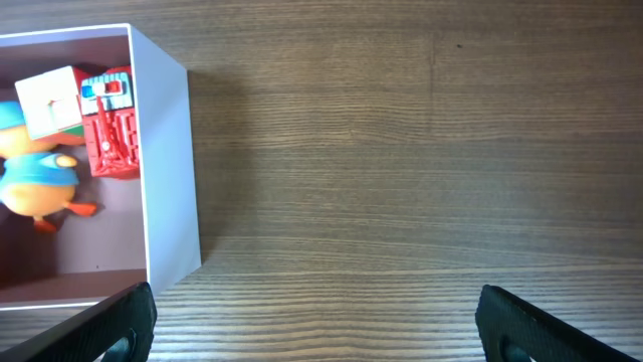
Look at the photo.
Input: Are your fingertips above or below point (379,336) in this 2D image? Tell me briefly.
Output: The fingertips appear above point (379,336) in the 2D image.
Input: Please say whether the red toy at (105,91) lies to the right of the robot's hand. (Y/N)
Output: N
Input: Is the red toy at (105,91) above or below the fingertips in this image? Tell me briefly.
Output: In the image, the red toy at (105,91) is above the fingertips.
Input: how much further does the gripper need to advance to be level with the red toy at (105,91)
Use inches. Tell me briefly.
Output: Close to 6.8 in.
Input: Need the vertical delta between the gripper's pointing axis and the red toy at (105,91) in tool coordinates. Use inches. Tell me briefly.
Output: Roughly 1.2 in up.
